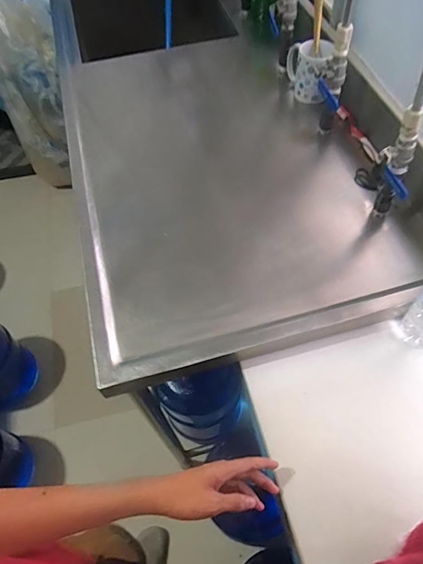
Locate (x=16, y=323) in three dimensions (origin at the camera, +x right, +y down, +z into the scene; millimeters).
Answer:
(-817, 183, 1736)

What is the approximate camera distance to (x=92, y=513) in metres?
0.422

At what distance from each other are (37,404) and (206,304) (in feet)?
3.895

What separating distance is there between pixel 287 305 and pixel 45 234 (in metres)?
1.656

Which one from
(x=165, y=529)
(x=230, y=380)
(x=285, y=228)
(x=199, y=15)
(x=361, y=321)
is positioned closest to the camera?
(x=361, y=321)

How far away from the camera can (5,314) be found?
177.1 cm

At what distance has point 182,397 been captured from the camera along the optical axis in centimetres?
113.2

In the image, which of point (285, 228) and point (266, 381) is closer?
point (266, 381)

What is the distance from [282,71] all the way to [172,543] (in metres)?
1.426

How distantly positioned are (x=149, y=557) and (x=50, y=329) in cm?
96.5

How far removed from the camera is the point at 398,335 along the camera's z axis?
2.142ft

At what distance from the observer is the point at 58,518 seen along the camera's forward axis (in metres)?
0.407

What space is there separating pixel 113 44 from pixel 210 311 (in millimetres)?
1275

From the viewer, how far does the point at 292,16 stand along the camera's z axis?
37.73 inches

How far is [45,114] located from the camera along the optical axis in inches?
68.01

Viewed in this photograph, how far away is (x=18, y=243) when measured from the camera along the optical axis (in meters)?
2.002

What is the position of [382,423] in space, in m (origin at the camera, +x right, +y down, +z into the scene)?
(0.260, 0.215, 0.583)

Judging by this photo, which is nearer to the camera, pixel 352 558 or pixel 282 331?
pixel 352 558

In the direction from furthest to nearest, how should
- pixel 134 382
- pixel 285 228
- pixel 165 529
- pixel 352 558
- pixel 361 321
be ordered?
pixel 165 529 > pixel 285 228 > pixel 361 321 > pixel 134 382 > pixel 352 558

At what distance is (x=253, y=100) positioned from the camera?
1.137 m

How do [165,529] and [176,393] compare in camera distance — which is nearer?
[176,393]

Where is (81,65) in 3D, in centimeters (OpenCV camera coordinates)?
(-34.4, -57.4, 114.6)

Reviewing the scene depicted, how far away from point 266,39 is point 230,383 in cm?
96.0
